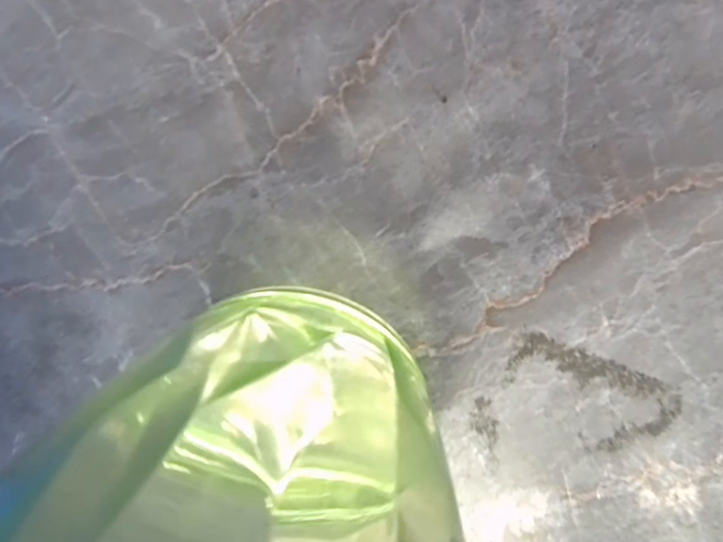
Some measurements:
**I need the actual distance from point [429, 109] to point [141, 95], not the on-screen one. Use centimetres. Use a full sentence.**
From point [429, 109] to point [141, 95] it is 6.5 centimetres.

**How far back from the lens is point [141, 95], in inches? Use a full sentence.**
From the viewpoint of this photo, point [141, 95] is 5.6 inches away.

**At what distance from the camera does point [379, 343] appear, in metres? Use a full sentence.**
The camera is separated from point [379, 343] by 0.144 metres.

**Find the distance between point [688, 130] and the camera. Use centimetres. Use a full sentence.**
Point [688, 130] sits 11.3 centimetres from the camera.

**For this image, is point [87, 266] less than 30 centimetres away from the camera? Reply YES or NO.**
YES.

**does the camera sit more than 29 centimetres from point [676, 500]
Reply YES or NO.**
NO.

